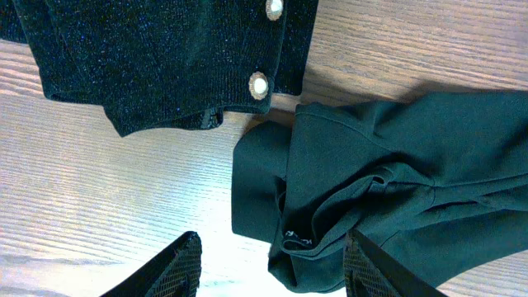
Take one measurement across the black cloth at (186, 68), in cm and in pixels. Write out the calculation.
True size ≈ 25.5 cm
Endpoints: (40, 68), (304, 68)
Size in pixels = 304 - 40 = 264 px
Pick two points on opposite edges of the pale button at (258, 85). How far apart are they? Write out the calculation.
True size ≈ 2.3 cm
Endpoints: (258, 72), (258, 99)
Size in pixels = 99 - 72 = 27 px
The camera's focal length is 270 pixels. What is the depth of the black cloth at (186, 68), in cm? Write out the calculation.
Depth = focal length * true size / size in pixels = 270 * 25.5 / 264 = 26.1 cm
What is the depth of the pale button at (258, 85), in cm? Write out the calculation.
Depth = focal length * true size / size in pixels = 270 * 2.3 / 27 = 23.0 cm
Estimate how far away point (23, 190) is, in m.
0.311
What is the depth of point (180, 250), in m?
0.078
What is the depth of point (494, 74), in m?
0.291
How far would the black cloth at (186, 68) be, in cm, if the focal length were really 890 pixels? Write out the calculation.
Depth = focal length * true size / size in pixels = 890 * 25.5 / 264 = 86.0 cm
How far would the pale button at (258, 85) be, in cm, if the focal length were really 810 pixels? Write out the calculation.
Depth = focal length * true size / size in pixels = 810 * 2.3 / 27 = 69.0 cm
